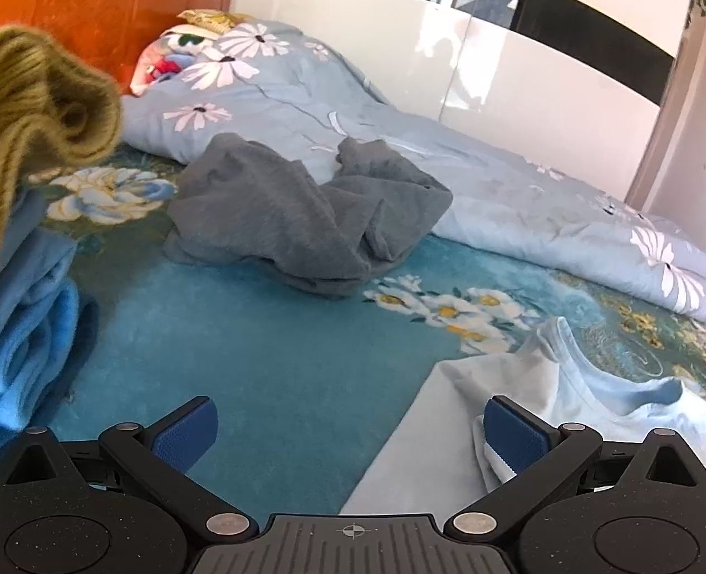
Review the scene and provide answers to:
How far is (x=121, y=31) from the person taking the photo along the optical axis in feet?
2.570

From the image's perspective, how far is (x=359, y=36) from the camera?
5.181ft

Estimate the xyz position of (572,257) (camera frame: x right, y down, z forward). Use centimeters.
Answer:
(35.8, -5.2, 61.6)

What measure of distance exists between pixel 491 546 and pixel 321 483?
201 mm

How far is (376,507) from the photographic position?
0.223 m

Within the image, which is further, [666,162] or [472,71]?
[666,162]

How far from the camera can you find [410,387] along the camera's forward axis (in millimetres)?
330

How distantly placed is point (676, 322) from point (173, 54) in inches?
50.82

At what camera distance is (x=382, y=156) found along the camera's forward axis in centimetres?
58.6

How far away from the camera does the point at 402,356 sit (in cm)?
36.4

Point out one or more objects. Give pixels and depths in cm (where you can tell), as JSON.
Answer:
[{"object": "teal floral bedspread", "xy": [274, 348], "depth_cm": 33.0}, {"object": "pale blue T-shirt", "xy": [569, 387], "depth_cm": 33.6}, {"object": "floral quilt", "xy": [497, 170]}, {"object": "crumpled grey garment", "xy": [302, 214], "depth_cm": 36.7}]

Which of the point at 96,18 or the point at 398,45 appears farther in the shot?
the point at 398,45

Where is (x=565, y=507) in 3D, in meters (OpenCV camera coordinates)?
(0.037, 0.038, 0.059)

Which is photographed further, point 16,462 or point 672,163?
point 672,163

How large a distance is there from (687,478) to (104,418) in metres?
0.287

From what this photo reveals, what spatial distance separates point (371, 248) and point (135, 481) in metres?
0.427

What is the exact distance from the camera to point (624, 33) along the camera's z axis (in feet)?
4.512

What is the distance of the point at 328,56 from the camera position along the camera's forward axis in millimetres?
1295
